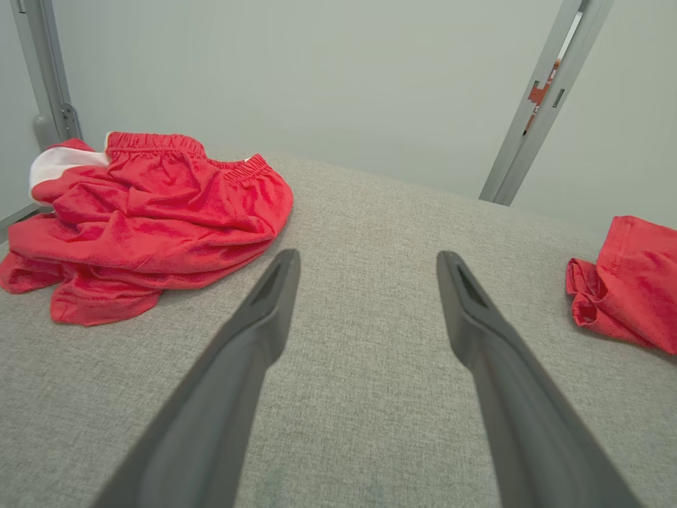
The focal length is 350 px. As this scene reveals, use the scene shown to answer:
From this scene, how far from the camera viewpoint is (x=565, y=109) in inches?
24.08

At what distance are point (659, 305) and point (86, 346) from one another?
389 mm

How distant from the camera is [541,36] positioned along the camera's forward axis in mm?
556

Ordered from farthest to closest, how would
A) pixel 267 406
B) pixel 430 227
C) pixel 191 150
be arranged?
1. pixel 430 227
2. pixel 191 150
3. pixel 267 406

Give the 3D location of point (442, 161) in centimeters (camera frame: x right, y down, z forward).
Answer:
(21.9, -19.4, 71.1)

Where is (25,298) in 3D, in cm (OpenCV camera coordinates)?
(-19.4, 2.8, 21.8)

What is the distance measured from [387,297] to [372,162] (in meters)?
0.537

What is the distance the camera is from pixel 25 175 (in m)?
0.684

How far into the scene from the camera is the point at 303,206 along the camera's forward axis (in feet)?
1.121

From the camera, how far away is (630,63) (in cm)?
54.9

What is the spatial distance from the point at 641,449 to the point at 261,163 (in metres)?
0.365

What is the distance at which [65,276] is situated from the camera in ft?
0.726

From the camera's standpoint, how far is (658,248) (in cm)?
27.4

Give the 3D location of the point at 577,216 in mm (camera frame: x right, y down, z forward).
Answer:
(526, -83, 723)

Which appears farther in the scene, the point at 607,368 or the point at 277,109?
the point at 277,109

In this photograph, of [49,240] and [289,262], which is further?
[49,240]

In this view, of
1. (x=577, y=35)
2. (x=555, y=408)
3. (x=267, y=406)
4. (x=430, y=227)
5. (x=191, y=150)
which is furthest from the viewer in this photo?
(x=577, y=35)

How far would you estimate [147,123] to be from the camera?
30.67 inches

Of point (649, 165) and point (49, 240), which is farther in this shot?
point (649, 165)

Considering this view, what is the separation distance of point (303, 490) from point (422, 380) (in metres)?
0.088

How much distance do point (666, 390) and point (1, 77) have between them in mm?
958

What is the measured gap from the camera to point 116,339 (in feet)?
0.664

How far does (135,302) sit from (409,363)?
17.1 centimetres
